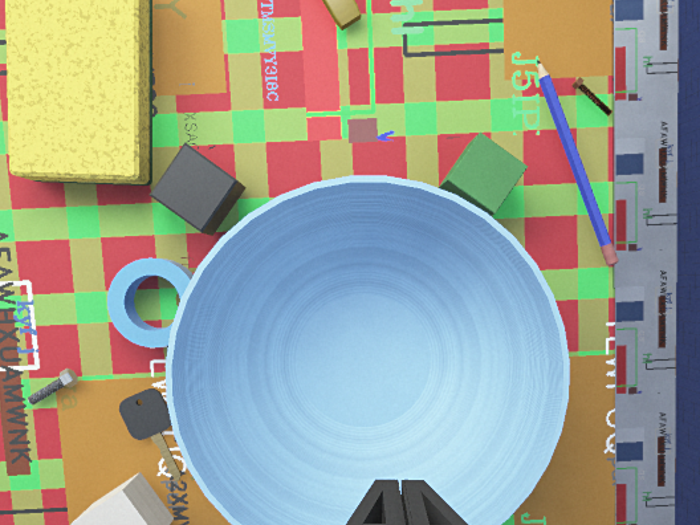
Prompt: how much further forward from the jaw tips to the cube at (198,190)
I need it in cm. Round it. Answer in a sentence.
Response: For the fingertips to be even with the cube at (198,190), the arm must advance 23 centimetres.

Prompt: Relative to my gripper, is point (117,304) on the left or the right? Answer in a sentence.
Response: Measured against the claw, point (117,304) lies left.

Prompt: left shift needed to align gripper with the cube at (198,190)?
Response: yes

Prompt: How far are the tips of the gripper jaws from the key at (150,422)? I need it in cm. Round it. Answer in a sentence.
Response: Measured from the fingertips, the key at (150,422) is 30 centimetres away.

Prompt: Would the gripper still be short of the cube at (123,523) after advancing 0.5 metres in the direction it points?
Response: no

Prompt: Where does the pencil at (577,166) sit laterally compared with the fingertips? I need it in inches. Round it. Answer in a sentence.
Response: To line the gripper up with the pencil at (577,166), it needs to move 5 inches right.

